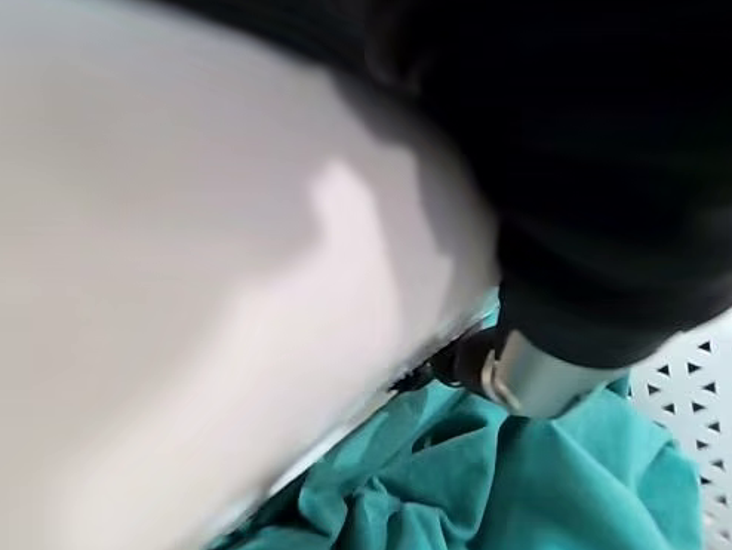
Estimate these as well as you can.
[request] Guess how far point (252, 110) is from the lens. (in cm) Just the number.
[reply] 5
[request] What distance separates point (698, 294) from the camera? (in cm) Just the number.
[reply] 6
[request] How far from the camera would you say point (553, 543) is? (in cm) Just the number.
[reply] 14
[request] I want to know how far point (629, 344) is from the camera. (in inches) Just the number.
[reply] 3
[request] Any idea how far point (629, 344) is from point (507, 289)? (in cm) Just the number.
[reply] 2
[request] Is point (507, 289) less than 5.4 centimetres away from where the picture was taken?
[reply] no
